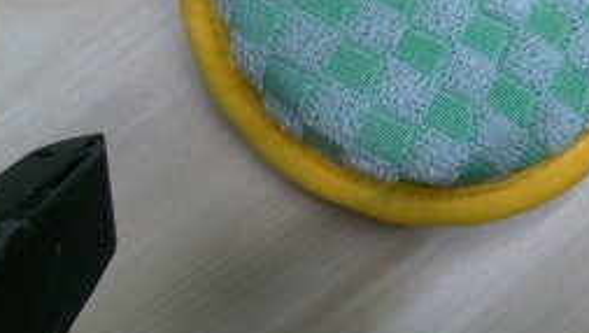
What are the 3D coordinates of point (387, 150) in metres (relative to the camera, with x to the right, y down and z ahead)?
(0.021, -0.004, 0.111)

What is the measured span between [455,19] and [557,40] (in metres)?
0.025

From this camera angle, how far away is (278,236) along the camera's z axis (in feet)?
0.439

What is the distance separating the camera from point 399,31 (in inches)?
4.44

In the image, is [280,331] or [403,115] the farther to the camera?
[280,331]

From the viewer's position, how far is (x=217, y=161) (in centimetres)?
13.5

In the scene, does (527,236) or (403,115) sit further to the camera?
(527,236)

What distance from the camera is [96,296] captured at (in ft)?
0.423

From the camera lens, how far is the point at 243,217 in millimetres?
134

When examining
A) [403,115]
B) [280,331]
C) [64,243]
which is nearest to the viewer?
[64,243]

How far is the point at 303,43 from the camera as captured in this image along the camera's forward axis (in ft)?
0.364

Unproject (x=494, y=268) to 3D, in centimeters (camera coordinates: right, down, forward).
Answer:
(5.5, 2.8, 13.8)

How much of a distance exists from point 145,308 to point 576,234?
11.8 centimetres

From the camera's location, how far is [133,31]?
13.6 cm

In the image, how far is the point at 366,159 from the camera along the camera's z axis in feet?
0.368

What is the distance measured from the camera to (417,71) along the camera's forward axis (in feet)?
0.368

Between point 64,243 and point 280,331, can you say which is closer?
point 64,243

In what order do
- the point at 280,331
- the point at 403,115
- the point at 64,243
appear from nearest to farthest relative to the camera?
1. the point at 64,243
2. the point at 403,115
3. the point at 280,331

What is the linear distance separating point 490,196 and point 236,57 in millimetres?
69

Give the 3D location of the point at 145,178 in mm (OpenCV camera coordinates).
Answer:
(-38, 3, 133)

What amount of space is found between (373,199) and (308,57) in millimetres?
37

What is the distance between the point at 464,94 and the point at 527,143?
0.018 meters
